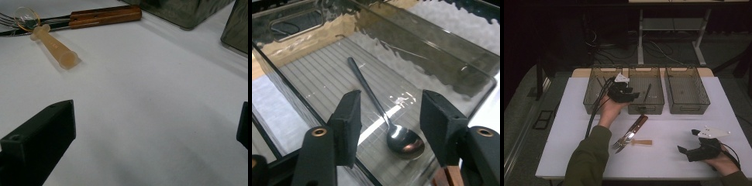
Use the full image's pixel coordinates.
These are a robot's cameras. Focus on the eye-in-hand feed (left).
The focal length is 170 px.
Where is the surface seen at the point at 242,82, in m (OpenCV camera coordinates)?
(0.111, -0.010, 0.148)

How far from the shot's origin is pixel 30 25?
9.61 inches

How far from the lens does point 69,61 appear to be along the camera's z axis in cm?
18.2

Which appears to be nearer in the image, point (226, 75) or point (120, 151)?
point (120, 151)

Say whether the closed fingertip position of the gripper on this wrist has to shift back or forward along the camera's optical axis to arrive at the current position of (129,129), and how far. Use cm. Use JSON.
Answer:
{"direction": "forward", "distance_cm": 2.3}

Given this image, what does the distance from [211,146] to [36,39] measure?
23.0cm

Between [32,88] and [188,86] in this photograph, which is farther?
[32,88]

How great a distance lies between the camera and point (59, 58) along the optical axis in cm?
17.9

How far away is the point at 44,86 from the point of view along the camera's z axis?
174 millimetres

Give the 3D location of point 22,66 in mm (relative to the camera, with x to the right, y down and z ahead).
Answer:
(-112, -29, 196)

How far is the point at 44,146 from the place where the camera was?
0.067m

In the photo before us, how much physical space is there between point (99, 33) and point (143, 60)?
0.078m

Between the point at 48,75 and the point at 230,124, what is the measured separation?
0.178 m

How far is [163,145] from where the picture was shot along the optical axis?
0.123 meters

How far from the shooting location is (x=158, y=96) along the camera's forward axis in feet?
0.494

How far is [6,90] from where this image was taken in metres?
0.176

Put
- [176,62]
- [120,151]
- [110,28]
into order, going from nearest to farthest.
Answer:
[120,151] → [176,62] → [110,28]

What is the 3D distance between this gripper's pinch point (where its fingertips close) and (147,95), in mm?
42

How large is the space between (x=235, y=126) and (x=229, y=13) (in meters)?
0.179

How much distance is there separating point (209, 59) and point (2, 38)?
26.3cm

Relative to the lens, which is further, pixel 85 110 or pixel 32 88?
pixel 32 88

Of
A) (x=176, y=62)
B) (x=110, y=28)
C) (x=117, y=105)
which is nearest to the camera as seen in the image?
(x=117, y=105)

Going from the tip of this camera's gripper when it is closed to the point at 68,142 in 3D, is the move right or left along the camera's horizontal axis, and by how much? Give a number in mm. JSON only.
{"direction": "left", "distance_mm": 45}

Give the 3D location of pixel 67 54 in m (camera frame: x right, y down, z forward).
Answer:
(-0.057, -0.039, 0.178)

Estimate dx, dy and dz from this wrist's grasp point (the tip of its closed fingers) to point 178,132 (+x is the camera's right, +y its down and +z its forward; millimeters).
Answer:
(24, 24, 16)

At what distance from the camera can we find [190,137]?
12.4cm
